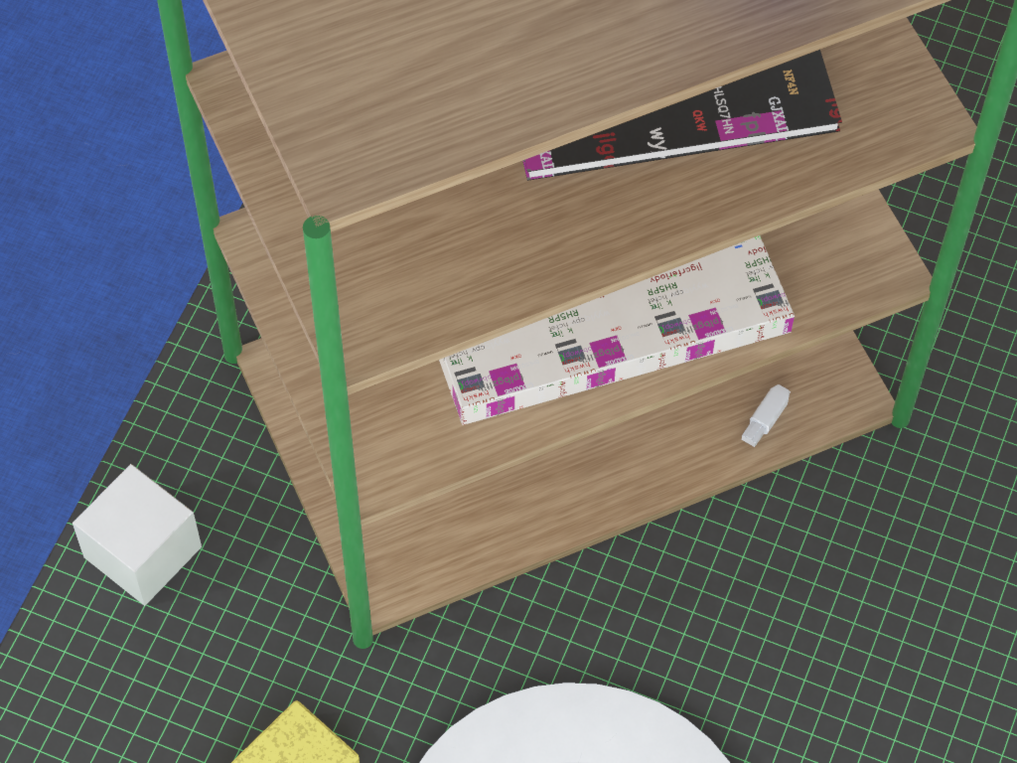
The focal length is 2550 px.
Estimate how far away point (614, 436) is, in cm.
189.6
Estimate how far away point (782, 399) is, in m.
1.895
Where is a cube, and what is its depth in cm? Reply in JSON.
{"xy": [137, 534], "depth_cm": 180.0}
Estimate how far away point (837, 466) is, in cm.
189.7
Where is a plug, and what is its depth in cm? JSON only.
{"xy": [766, 414], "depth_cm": 188.9}
